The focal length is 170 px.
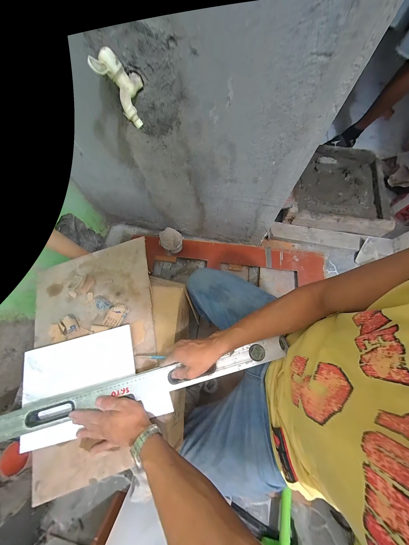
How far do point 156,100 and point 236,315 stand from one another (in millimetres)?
533

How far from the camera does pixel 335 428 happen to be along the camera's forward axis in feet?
0.66

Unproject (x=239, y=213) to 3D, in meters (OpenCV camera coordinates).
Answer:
(0.128, -0.213, 0.623)

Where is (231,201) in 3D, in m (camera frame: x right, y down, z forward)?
(0.091, -0.238, 0.574)

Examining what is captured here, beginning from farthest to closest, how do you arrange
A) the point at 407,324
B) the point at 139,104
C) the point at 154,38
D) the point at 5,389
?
1. the point at 5,389
2. the point at 139,104
3. the point at 154,38
4. the point at 407,324

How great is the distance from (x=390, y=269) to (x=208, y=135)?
0.43 meters

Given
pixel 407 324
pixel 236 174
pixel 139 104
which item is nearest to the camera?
pixel 407 324

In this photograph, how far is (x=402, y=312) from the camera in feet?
0.59

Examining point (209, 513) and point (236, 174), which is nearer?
point (209, 513)

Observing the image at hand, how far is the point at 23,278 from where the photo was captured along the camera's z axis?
53.8cm

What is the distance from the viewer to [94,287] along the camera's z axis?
53.3 cm

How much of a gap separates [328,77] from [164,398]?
0.69 meters

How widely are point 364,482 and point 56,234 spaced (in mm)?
781

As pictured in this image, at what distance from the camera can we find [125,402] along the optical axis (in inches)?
14.49

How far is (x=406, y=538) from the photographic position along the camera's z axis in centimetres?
12.5

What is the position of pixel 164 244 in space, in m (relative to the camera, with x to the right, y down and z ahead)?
(-0.169, -0.118, 0.730)

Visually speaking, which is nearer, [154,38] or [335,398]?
[335,398]

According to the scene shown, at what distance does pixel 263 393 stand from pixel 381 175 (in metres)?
1.22

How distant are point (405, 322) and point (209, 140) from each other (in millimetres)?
474

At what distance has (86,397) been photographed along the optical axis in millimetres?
395

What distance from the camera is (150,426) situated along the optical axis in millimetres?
346

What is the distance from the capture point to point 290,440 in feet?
1.07

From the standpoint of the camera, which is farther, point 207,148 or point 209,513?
point 207,148
